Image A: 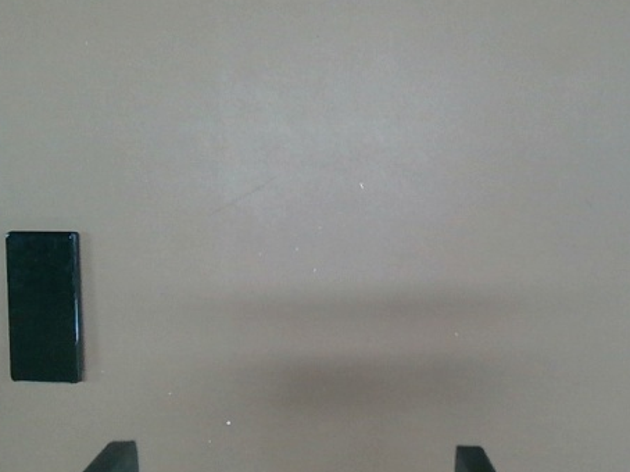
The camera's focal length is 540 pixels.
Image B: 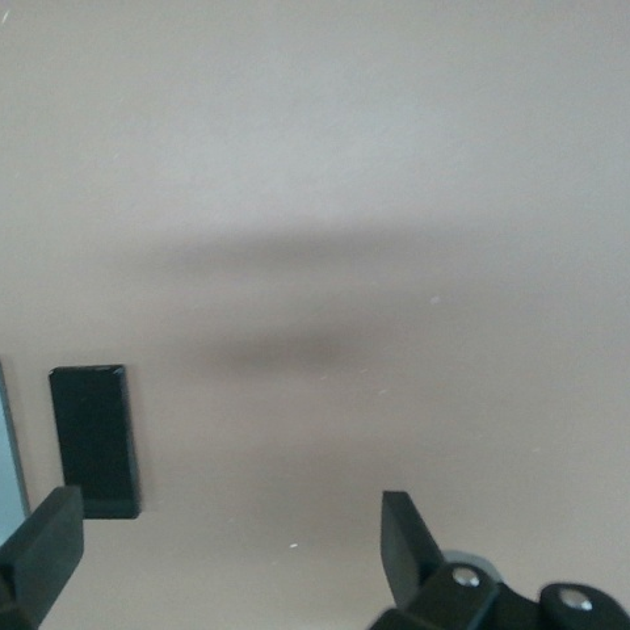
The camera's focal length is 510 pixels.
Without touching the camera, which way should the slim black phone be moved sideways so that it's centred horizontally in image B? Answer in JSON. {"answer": "right"}
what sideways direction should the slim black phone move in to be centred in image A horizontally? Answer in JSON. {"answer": "right"}
